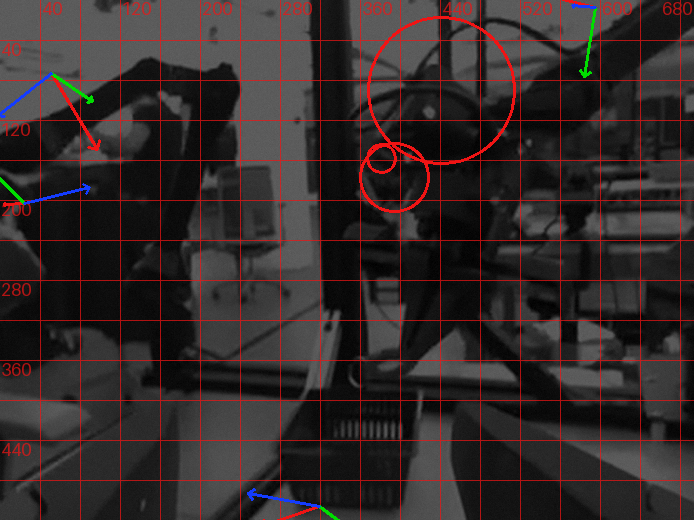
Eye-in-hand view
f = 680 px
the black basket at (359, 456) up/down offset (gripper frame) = down 22.1 centimetres
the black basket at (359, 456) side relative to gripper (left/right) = right
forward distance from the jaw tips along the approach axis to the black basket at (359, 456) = 34.4 centimetres
